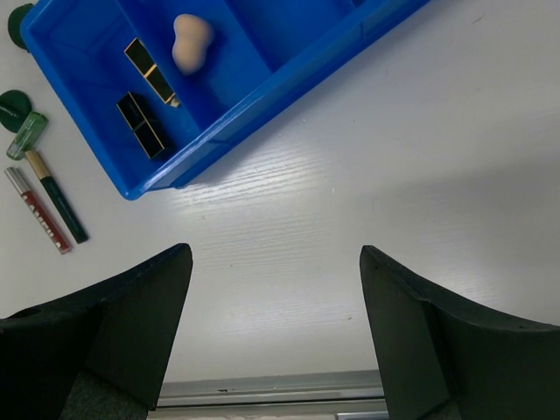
Hey, is the red lip gloss tube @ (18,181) within 0.7 m of your fingertips right now?
A) No
B) Yes
Answer: B
